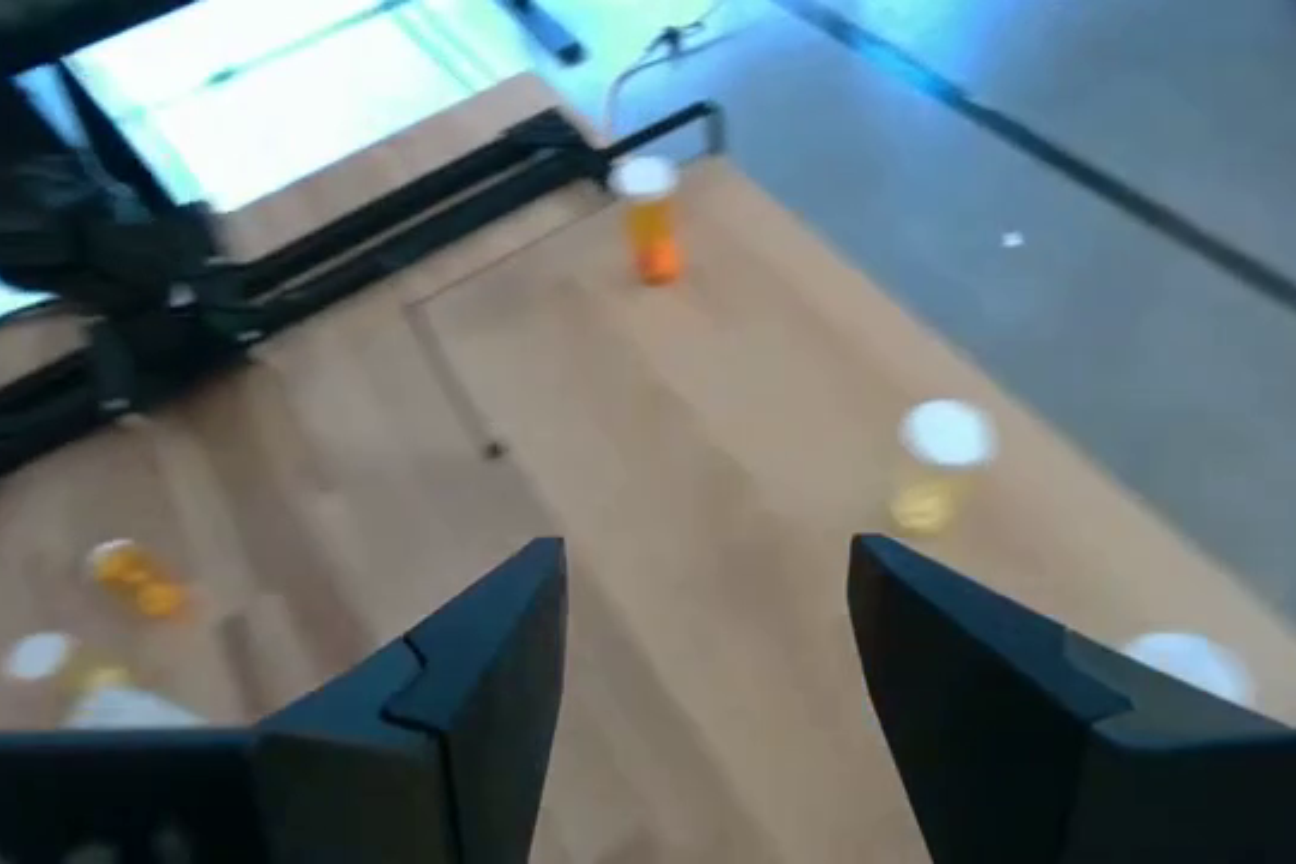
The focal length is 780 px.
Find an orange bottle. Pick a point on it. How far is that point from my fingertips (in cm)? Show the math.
Where the fingertips would meet: pixel (722, 564), depth ~ 10.9 cm
Orange bottle: pixel (644, 178), depth ~ 36.2 cm
Ahead = object depth - fingertip depth = 36.2 - 10.9 = 25.3 cm
Right of the fingertips ~ -1.2 cm
Down from the fingertips ~ -13.6 cm
Distance = sqrt(ahead**2 + right**2 + down**2) = sqrt(25.3**2 + (-1.2)**2 + (-13.6)**2) = 28.7 cm
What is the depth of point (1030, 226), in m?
1.750
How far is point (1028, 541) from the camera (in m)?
0.305
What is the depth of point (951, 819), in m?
0.079
